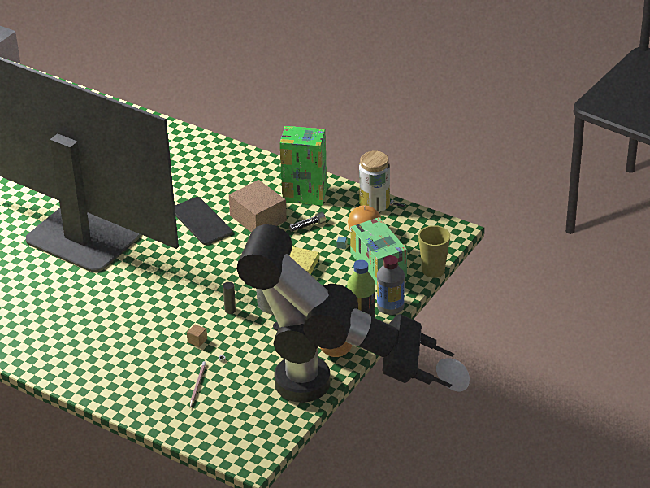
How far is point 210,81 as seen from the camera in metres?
6.033

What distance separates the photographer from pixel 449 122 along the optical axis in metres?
5.814

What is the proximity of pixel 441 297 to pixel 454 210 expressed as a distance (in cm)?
41.8

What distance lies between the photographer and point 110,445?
468.4cm

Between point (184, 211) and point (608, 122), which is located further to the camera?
point (608, 122)

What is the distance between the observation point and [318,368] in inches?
137.53

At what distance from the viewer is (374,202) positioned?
154.73 inches

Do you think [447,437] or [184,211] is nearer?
[184,211]

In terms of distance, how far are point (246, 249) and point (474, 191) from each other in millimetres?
2307

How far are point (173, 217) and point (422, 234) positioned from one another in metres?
0.535

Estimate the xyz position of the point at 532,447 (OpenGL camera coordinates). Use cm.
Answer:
(55.3, -54.2, -464.3)

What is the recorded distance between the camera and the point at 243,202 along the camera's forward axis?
3.895 metres

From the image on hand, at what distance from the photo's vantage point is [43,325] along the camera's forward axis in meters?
3.681

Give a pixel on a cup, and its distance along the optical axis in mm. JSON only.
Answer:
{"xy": [434, 250], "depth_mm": 3714}

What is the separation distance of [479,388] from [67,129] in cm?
161.1

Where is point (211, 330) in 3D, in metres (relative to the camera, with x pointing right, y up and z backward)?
(-0.238, -0.182, -3.657)

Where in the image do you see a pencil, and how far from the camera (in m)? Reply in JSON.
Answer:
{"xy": [197, 383], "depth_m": 3.523}

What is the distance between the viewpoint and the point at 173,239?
372.0 cm

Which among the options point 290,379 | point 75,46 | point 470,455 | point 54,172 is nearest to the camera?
point 290,379
